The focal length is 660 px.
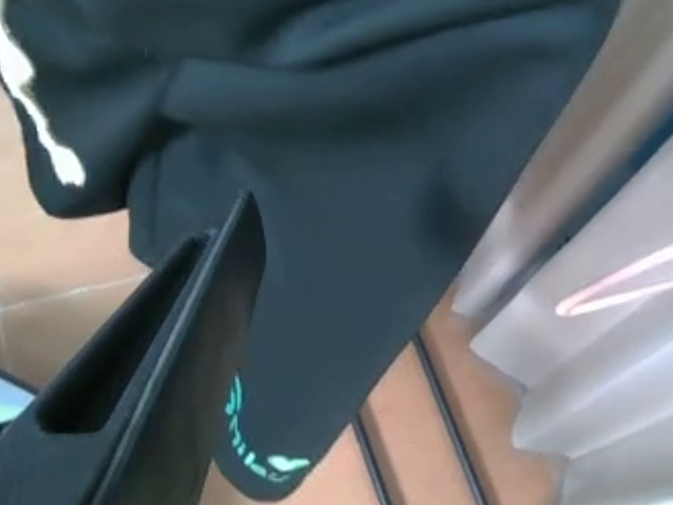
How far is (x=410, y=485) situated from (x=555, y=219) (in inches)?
21.42

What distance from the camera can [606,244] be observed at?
31.85 inches

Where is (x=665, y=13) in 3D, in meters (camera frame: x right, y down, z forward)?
(0.348, -0.256, 0.650)

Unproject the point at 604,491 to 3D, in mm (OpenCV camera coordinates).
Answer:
(436, 393, 1016)

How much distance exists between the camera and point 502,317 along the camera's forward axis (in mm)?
1160

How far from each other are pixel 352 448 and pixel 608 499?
44.1 cm

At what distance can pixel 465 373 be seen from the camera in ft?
4.093

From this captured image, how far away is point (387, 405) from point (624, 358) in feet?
1.529

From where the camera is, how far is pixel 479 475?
116.8 cm

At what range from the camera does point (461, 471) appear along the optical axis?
116.7 centimetres

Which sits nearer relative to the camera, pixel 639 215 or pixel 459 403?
pixel 639 215

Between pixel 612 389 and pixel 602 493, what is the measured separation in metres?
0.214

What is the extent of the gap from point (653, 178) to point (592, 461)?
0.600m

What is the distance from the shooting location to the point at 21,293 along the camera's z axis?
3.954 ft

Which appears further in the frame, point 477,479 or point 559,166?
point 477,479

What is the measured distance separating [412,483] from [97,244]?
703mm

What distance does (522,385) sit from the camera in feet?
4.076

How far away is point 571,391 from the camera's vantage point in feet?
3.401

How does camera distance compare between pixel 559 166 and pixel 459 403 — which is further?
pixel 459 403

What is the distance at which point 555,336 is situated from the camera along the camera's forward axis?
1.056 meters

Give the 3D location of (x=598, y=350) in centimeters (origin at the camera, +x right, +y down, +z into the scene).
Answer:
(39.3, 14.9, 94.3)
